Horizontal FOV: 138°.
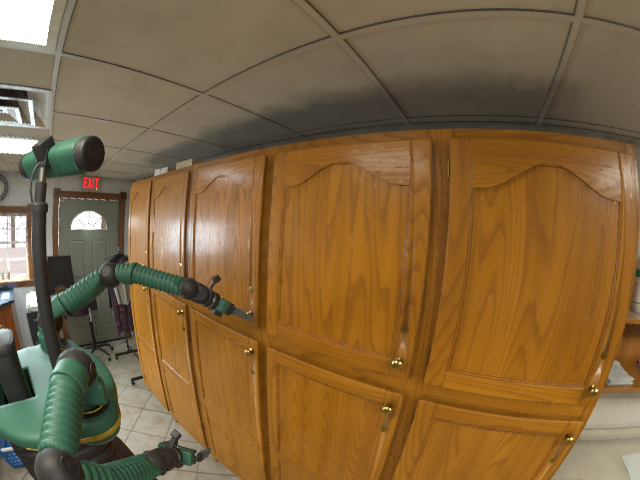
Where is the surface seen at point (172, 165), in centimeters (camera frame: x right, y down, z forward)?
(-142.9, -72.2, 224.2)

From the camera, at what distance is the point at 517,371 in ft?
1.68

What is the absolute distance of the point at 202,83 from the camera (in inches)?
31.32

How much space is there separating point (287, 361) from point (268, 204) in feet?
1.97

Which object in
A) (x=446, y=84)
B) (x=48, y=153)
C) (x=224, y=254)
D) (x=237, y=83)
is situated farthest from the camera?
(x=224, y=254)

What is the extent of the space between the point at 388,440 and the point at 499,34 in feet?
4.03

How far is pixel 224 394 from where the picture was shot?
1203 mm

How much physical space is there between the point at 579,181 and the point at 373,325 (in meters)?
0.71

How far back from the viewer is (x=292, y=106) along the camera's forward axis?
103.6 centimetres

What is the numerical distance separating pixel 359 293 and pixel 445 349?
30.2cm

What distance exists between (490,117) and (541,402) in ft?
3.42

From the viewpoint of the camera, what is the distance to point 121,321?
2.33 m

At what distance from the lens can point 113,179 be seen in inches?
110.92

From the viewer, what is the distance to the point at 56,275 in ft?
6.41

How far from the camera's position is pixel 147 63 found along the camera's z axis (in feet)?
1.97

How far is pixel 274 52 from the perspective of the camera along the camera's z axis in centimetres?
63.5

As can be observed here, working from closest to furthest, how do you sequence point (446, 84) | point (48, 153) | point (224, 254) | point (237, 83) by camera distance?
point (48, 153)
point (446, 84)
point (237, 83)
point (224, 254)

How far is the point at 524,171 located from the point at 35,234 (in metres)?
1.27

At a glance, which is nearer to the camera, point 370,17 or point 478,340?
point 370,17

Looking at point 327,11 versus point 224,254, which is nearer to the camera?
point 327,11

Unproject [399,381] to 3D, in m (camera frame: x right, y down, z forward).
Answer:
(0.244, 0.434, 0.714)

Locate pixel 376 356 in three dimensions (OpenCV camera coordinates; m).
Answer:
(0.170, 0.350, 0.737)

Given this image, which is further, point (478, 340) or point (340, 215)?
point (340, 215)
